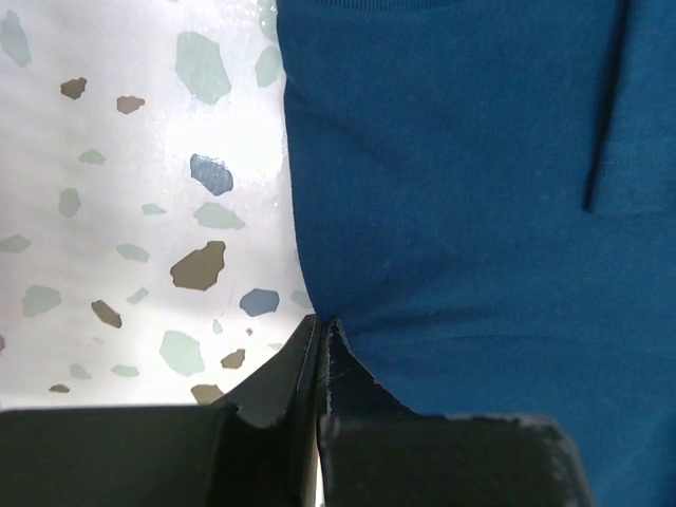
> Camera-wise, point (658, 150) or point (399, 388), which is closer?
point (658, 150)
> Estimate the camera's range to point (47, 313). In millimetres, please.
161 mm
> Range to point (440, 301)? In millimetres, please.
148 mm
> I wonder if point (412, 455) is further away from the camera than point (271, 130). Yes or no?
no
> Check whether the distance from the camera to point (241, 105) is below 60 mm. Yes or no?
no
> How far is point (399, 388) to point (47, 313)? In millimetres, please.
144 mm
